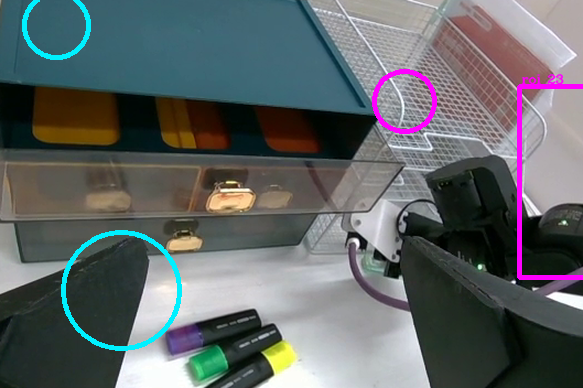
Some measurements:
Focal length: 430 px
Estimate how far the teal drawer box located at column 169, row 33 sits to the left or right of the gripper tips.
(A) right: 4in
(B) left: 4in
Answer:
B
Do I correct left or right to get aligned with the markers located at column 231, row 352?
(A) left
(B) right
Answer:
A
